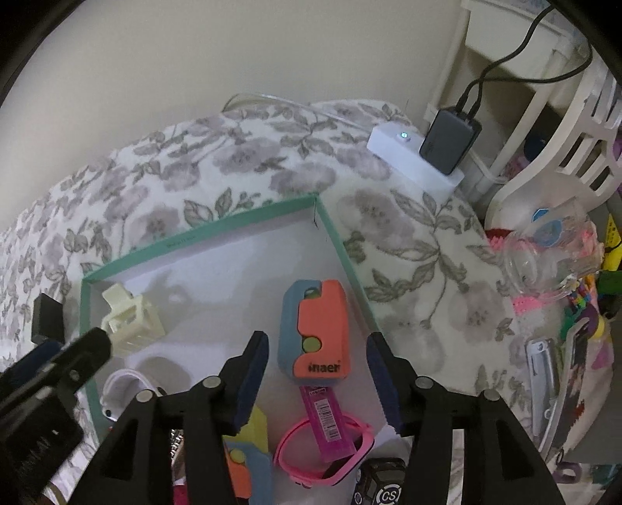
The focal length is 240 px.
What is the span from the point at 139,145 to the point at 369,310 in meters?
0.381

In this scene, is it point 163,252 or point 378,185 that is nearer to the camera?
point 163,252

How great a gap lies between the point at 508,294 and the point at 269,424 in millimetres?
248

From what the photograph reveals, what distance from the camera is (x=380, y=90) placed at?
1.023 feet

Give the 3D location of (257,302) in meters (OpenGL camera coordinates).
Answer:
(-0.042, -0.021, -0.168)

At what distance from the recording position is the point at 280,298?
0.560ft

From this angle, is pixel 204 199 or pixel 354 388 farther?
pixel 204 199

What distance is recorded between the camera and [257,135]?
9.81 inches

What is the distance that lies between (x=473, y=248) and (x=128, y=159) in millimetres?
450

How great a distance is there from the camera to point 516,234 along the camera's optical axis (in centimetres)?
21.0

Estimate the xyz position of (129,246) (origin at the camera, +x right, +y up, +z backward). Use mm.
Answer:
(-183, 27, -182)

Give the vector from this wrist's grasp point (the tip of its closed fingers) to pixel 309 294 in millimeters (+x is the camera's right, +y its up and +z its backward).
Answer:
(-5, 24, -21)

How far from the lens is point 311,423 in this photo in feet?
0.385

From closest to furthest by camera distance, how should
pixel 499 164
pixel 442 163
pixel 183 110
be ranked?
1. pixel 442 163
2. pixel 499 164
3. pixel 183 110

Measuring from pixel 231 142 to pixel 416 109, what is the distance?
353 millimetres

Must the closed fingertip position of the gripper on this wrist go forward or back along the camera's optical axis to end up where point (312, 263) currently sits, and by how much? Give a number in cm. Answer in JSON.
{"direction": "forward", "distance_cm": 5.4}

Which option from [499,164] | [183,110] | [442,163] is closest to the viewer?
[442,163]

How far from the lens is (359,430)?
0.401 ft

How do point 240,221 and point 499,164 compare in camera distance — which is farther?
point 499,164

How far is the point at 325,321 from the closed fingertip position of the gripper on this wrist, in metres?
0.012

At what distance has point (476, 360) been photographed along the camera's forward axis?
159 millimetres

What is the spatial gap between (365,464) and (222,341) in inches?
5.10

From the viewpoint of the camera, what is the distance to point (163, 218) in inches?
7.72

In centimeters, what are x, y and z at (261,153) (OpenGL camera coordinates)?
(-5.9, 13.2, -23.5)

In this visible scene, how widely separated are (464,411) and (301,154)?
25.9cm

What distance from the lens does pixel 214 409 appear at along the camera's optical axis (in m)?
0.062

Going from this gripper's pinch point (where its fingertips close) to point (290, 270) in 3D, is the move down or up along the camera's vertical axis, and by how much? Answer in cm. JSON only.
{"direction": "up", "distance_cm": 3.9}
